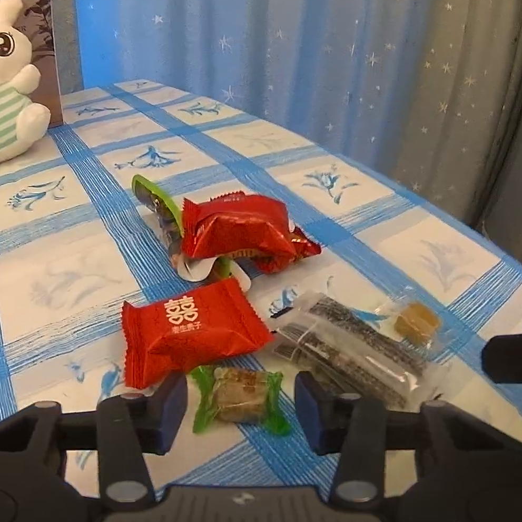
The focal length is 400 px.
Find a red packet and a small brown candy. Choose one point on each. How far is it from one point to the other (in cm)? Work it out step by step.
Red packet: at (190, 335), depth ≈ 17.1 cm
Small brown candy: at (415, 322), depth ≈ 20.1 cm
Gap across the image ≈ 11.8 cm
Depth gap = 20.1 - 17.1 = 3.0 cm
Straight-line distance = √(gap across the image² + depth gap²) = √(11.8² + 3.0²) = 12.2 cm
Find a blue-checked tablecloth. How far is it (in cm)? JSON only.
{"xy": [6, 287], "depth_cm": 21.9}
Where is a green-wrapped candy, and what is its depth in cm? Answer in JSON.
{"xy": [240, 401], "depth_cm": 16.0}
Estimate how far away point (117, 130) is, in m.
0.414
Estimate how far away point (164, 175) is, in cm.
32.7
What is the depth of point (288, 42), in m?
0.640
